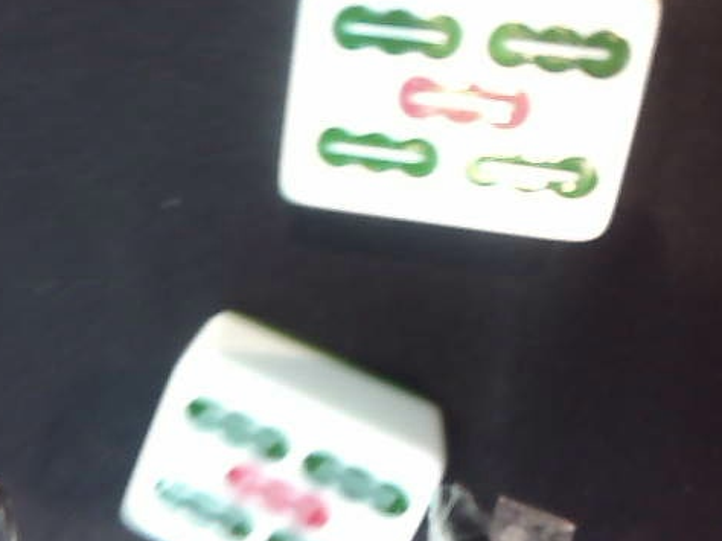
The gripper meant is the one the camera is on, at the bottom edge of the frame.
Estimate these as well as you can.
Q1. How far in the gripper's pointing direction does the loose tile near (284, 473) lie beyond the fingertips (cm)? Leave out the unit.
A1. 1.3

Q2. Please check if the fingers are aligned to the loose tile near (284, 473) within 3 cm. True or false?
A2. True.

